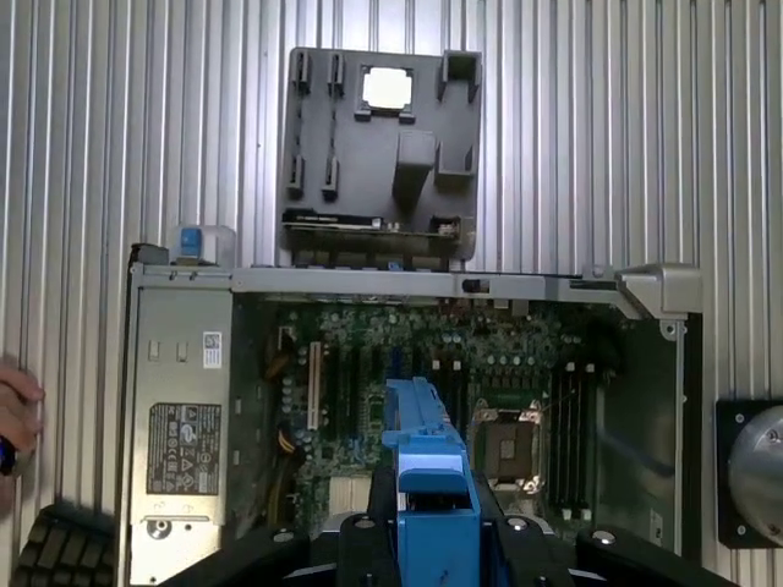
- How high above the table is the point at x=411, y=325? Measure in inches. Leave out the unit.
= 0.8
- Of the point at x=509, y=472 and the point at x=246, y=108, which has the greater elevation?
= point at x=509, y=472
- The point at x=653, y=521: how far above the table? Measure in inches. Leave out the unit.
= 4.8
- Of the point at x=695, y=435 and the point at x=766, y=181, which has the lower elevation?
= point at x=766, y=181
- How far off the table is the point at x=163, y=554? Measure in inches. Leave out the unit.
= 6.5
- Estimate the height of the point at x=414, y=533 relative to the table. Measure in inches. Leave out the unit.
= 16.1
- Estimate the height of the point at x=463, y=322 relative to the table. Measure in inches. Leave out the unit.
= 0.8
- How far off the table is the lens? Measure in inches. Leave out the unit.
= 20.1
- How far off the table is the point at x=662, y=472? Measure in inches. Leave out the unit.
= 5.3
